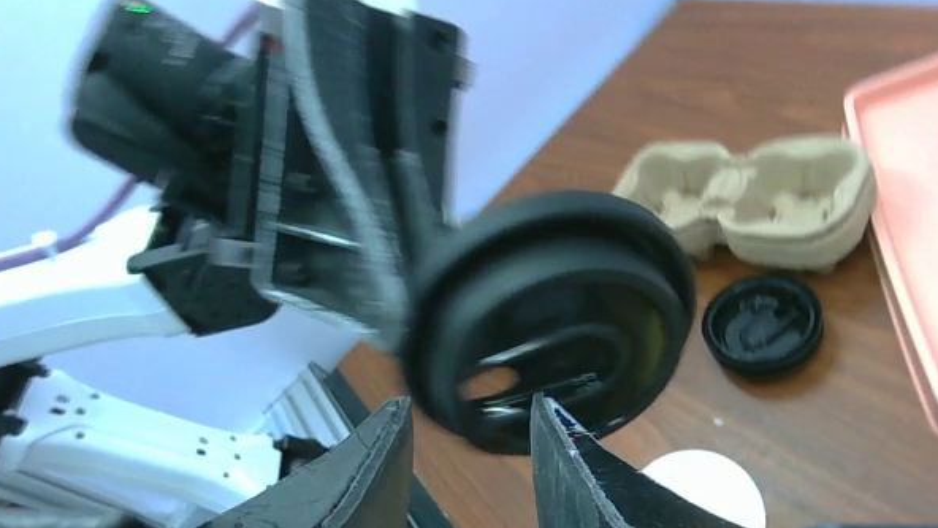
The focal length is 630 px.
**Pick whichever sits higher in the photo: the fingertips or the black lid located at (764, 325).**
the black lid located at (764, 325)

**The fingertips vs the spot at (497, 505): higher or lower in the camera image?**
higher

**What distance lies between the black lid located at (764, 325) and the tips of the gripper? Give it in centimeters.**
43.1

